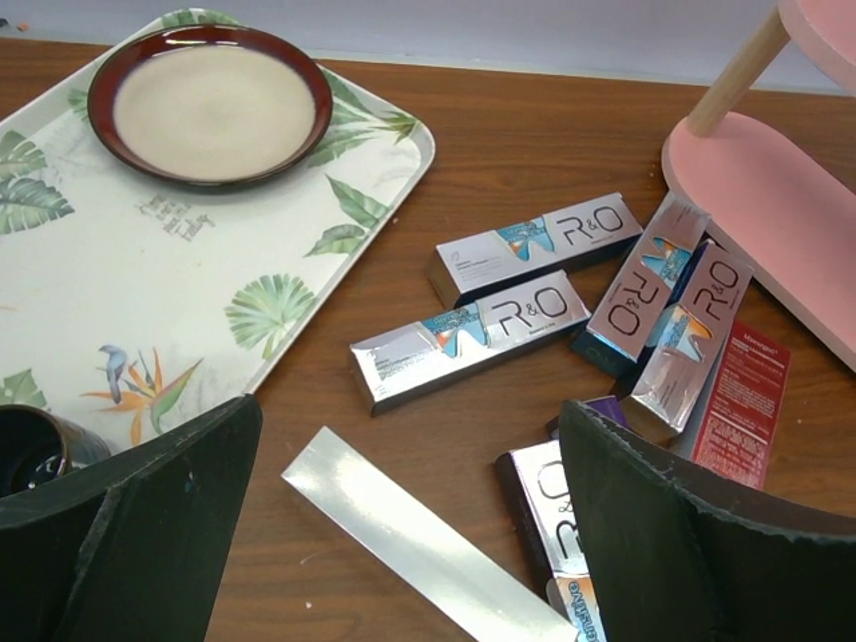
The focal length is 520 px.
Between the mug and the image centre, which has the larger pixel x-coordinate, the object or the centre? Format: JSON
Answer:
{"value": "the centre"}
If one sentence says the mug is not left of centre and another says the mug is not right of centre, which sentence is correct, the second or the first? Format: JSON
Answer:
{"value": "the second"}
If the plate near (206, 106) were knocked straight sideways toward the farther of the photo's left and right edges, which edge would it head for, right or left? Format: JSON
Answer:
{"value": "right"}
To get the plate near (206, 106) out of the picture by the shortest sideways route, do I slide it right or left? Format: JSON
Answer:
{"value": "left"}
